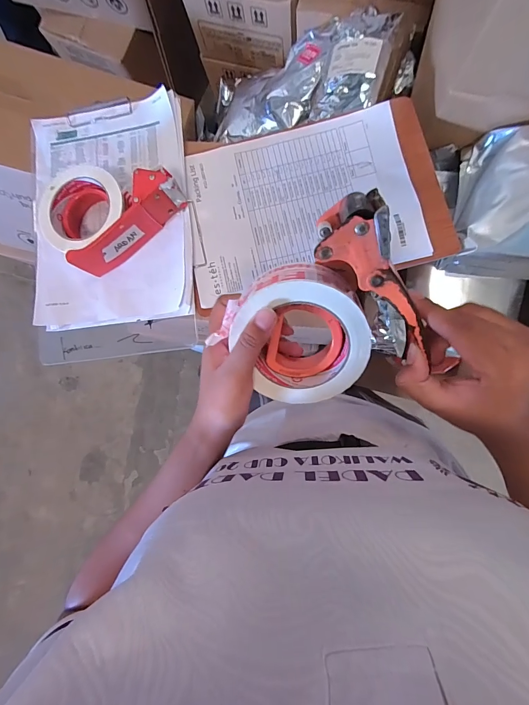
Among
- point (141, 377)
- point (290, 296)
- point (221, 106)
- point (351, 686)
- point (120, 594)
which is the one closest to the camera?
point (351, 686)

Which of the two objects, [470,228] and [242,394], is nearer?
[242,394]

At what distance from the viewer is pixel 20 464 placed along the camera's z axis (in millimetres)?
1470

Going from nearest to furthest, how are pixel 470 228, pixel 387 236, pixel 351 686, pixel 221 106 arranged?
pixel 351 686
pixel 387 236
pixel 470 228
pixel 221 106

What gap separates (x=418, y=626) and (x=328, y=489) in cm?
7.4

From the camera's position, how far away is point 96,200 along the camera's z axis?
44.6 centimetres

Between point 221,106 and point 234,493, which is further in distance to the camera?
point 221,106

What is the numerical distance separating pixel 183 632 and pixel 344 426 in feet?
0.79

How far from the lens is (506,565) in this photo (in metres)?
0.15

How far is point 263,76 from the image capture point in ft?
2.54

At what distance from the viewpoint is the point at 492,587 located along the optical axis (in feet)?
0.49

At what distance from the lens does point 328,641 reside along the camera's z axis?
15.0cm

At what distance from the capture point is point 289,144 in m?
0.45

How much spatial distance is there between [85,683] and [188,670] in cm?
4.4

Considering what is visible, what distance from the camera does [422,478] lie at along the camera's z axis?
21.5 cm

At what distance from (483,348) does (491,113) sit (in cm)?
37.0

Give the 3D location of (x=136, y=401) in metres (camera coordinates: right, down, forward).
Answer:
(-0.565, 0.218, 1.485)

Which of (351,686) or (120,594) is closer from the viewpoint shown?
(351,686)

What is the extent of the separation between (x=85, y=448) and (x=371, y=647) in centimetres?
177.3

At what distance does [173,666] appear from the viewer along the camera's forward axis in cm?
14.7

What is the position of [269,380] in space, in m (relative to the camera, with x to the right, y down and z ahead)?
(0.005, 0.024, 0.285)

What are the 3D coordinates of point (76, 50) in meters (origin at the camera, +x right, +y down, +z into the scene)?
(-0.603, -0.968, 1.076)

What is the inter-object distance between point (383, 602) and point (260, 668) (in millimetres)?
61
